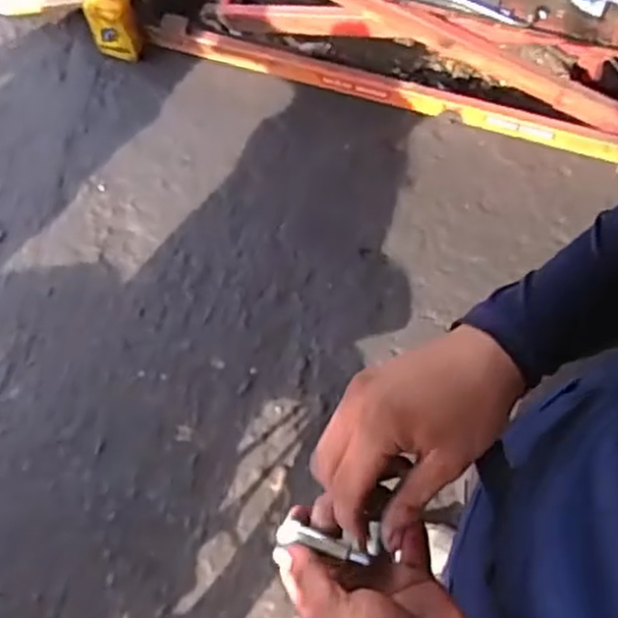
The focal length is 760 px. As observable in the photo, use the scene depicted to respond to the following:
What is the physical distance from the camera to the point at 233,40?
5.725 feet

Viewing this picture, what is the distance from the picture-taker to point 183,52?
179.8 cm

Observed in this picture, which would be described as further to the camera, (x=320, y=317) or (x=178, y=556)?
(x=320, y=317)

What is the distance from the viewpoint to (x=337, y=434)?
0.425 m

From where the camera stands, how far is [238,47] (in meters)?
1.761

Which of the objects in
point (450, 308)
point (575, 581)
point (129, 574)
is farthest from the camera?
point (450, 308)

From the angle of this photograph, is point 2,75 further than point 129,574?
Yes

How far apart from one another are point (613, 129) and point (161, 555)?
4.249ft

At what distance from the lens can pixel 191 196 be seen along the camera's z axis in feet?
5.596

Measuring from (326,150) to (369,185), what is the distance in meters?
0.128

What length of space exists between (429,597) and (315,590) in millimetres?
69

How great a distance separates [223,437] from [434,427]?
113.8 cm

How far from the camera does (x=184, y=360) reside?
1.549 metres

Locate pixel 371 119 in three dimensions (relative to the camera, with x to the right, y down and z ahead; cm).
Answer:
(15.2, -45.8, 180.6)

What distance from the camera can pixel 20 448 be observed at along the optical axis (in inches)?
58.38

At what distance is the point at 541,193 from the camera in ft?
5.585

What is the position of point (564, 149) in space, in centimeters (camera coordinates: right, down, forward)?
(59.2, -36.9, 173.4)

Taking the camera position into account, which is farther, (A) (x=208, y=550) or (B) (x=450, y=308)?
(B) (x=450, y=308)

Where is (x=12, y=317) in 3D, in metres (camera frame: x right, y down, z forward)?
(-0.620, 0.017, 1.598)

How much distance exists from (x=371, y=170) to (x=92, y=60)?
0.755 m

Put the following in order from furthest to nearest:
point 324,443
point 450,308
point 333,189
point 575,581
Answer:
point 333,189 > point 450,308 > point 324,443 > point 575,581

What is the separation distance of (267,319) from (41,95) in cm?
82.1

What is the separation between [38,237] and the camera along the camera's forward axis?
64.50 inches
